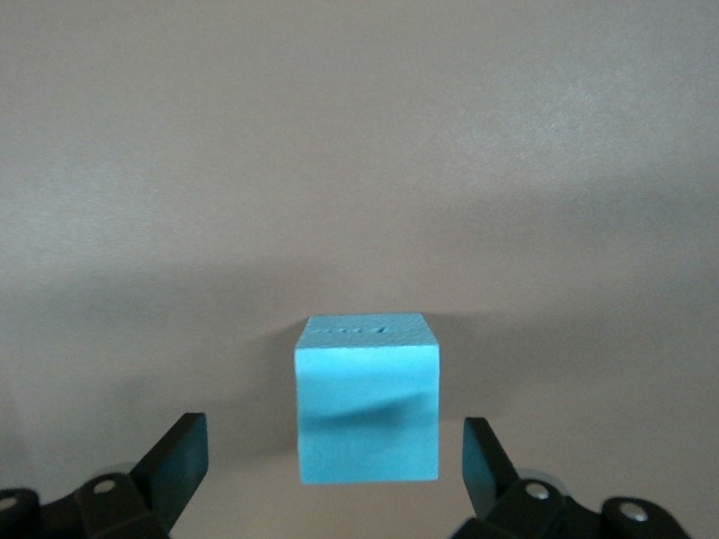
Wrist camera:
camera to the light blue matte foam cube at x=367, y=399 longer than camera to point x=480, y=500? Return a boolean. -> true
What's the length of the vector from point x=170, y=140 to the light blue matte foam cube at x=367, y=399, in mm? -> 160 millimetres
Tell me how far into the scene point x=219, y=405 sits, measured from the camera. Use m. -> 0.238 metres
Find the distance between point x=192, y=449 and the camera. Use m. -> 0.138 metres
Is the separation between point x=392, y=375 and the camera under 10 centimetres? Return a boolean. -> false
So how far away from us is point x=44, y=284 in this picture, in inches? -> 9.0 inches
